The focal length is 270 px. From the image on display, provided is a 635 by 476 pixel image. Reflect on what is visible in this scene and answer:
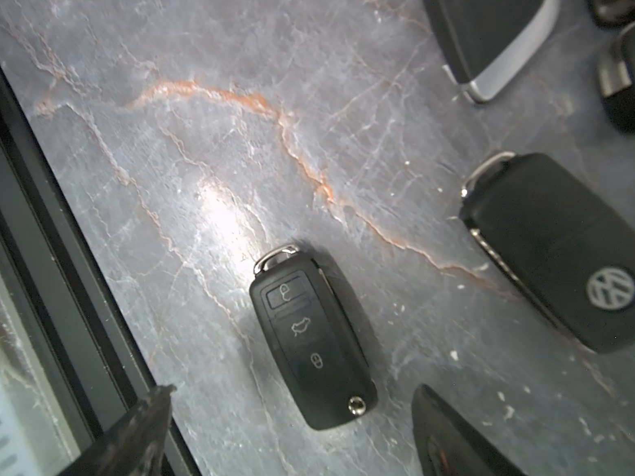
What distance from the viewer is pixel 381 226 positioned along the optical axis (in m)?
0.119

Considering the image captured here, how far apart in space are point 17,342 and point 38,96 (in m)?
0.132

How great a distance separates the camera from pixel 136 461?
0.234 feet

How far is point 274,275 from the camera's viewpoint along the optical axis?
0.360ft

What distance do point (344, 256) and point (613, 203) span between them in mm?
97

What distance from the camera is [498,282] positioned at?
0.374ft

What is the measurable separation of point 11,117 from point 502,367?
0.905 ft

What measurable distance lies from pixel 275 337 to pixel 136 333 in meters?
0.084

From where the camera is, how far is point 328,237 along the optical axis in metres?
0.122

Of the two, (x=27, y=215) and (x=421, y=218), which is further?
(x=27, y=215)

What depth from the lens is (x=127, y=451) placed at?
2.60 inches

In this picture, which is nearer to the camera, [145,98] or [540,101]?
[540,101]

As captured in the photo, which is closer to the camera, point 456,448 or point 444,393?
point 456,448

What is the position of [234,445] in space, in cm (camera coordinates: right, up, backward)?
(-4.0, -9.4, -13.0)

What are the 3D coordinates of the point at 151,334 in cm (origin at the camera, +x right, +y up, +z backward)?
(-8.7, -4.7, -13.5)

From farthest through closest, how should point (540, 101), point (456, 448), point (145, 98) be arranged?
point (145, 98) → point (540, 101) → point (456, 448)

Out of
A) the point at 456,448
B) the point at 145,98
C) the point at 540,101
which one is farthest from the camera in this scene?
the point at 145,98

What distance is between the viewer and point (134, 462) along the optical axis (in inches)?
2.78

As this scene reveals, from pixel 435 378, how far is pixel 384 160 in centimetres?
8.6

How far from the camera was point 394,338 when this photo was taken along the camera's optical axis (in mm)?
120

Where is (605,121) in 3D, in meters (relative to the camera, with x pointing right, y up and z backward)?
(0.102, 0.039, -0.108)

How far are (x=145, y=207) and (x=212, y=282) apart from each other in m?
0.051

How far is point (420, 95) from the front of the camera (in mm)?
116
